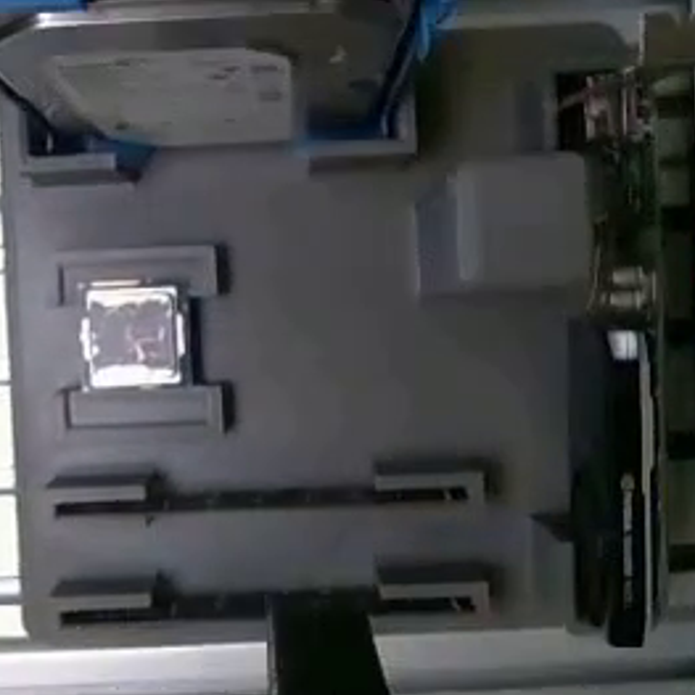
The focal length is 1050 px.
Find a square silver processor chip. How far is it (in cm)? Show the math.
Pixel: (130, 323)
Edge pixels: (80, 338), (186, 334)
Size in the image = √((186 - 80)² + (338 - 334)²) = 106 px
Real size ≈ 3.5 cm
Depth = focal length · real size / size in the image = 1050 · 3.5 / 106 = 34.7 cm
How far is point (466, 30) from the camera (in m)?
0.35
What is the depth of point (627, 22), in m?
0.36
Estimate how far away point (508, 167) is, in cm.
21.9
